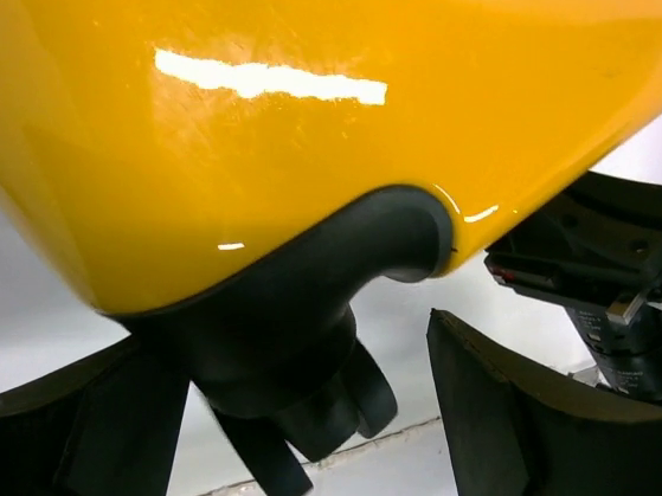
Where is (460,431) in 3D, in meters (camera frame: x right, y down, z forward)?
(0.031, 0.045, 0.111)

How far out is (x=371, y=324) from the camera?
413 mm

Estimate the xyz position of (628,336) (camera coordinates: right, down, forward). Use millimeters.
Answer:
(169, 51, 258)

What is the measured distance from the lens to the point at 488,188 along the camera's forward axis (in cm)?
9.7

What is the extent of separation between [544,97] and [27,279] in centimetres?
27.6

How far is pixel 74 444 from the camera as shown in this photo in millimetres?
76

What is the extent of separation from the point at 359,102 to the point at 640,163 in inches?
25.87

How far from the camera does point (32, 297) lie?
0.27 m

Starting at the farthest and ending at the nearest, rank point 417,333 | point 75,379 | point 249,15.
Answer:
point 417,333 → point 75,379 → point 249,15

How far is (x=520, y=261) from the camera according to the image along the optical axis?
0.884 ft

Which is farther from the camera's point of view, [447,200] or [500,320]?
[500,320]

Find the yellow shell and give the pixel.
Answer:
(308,94)

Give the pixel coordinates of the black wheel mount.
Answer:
[308, 353]

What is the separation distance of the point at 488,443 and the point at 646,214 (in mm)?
184

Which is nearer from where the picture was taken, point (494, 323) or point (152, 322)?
point (152, 322)

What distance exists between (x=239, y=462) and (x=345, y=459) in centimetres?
11.2

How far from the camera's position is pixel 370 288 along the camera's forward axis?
1.315ft

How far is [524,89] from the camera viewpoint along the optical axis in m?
0.09

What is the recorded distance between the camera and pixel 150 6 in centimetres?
6.2
